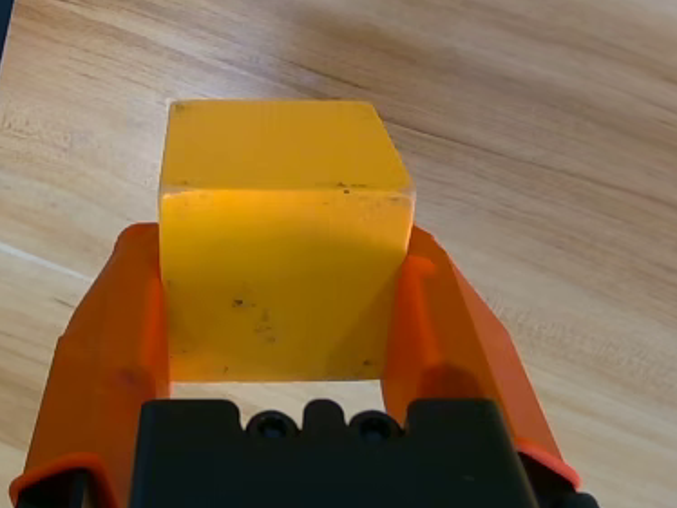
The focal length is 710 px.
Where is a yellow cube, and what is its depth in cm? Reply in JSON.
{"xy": [285, 196], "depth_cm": 11.9}
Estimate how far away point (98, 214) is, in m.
0.263
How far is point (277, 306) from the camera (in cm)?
13.0
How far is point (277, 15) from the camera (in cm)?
23.1
